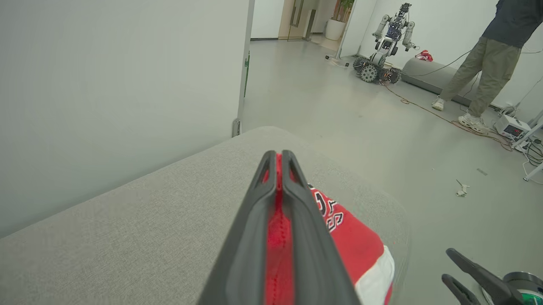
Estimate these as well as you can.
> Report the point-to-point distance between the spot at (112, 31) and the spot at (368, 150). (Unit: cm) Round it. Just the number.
141
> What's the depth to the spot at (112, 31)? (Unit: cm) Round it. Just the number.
43
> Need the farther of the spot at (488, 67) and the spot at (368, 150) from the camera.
spot at (488, 67)
